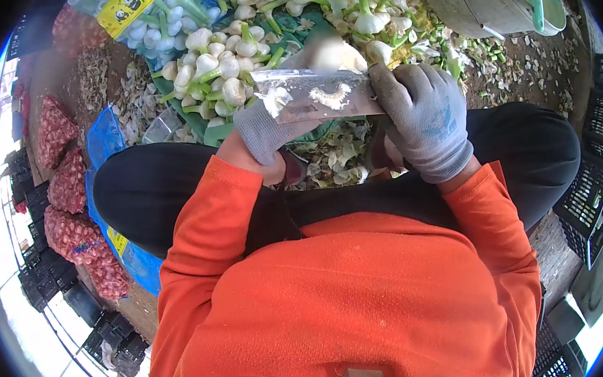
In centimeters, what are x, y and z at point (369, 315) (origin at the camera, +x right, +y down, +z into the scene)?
(4.3, 8.1, 11.7)

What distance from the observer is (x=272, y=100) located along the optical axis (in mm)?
130

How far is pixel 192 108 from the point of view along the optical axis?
0.534 metres

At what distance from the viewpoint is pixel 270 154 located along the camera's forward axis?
19.9 centimetres

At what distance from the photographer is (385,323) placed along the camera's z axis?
112 mm

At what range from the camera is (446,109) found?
0.141 metres

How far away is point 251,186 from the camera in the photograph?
0.222 meters

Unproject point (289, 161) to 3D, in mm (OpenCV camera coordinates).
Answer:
(-30, -66, 536)

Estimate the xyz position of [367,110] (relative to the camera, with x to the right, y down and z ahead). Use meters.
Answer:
(0.050, -0.059, 0.153)

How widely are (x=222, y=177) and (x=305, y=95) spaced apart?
0.107 meters

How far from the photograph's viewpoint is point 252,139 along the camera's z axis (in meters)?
0.181

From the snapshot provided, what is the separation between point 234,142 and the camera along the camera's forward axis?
0.194 metres

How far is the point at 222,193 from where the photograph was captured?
19.9 centimetres
